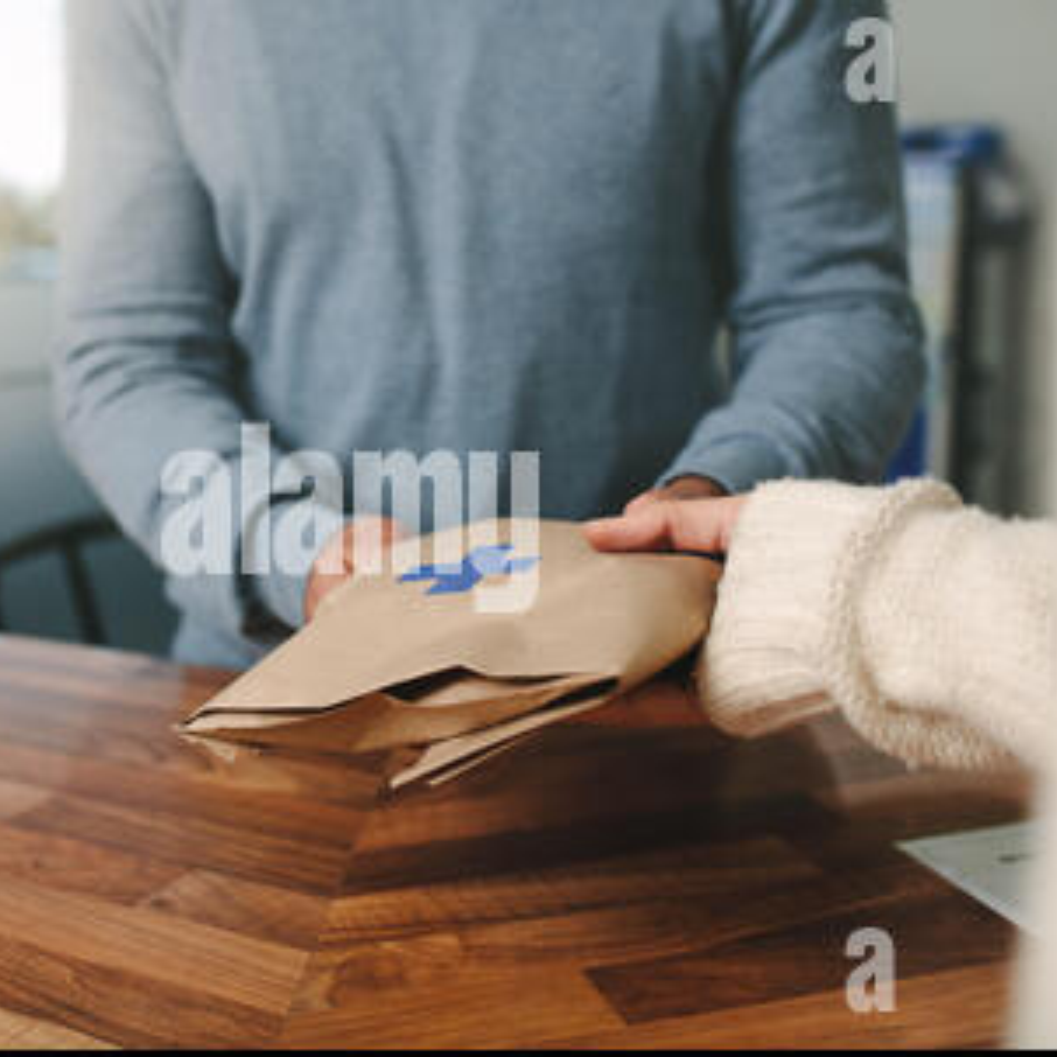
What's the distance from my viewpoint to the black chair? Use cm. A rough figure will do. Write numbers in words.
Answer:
One hundred eighty-eight centimetres
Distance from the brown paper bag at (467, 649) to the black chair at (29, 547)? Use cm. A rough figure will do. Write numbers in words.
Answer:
One hundred five centimetres
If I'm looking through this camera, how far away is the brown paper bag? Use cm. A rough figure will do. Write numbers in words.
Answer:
Eighty-nine centimetres
